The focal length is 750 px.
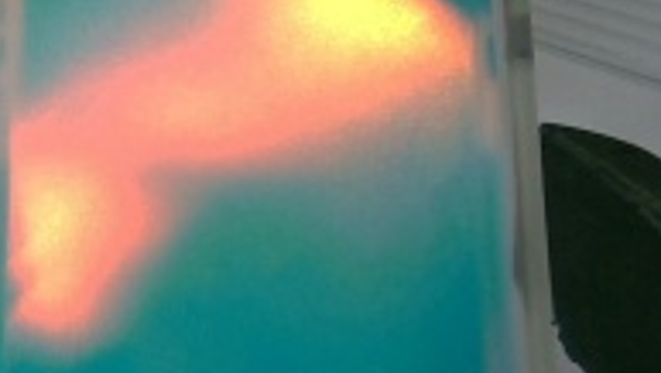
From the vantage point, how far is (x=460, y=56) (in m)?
0.09

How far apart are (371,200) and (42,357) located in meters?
0.04

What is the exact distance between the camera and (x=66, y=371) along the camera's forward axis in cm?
8.2

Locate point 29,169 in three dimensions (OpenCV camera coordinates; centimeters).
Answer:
(-3.5, -0.2, 8.1)

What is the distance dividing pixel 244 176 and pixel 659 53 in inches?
8.16

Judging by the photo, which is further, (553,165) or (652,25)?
(652,25)

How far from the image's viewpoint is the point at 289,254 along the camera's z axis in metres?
0.09

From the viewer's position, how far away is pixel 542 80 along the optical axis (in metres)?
0.26

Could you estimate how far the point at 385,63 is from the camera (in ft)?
0.30

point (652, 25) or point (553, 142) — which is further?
point (652, 25)

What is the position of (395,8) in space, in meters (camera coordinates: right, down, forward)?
(0.008, -0.022, 0.092)

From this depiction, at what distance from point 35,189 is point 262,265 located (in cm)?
2.8

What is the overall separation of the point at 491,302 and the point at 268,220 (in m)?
0.03

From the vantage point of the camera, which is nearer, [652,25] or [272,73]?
[272,73]

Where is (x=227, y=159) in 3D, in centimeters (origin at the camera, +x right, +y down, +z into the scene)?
(-1.2, -0.3, 8.7)

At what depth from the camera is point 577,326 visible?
3.73 inches

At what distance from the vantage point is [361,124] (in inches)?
3.56

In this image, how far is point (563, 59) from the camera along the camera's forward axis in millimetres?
263

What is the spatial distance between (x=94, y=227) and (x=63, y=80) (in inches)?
0.70

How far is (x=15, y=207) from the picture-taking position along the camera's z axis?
8.1cm
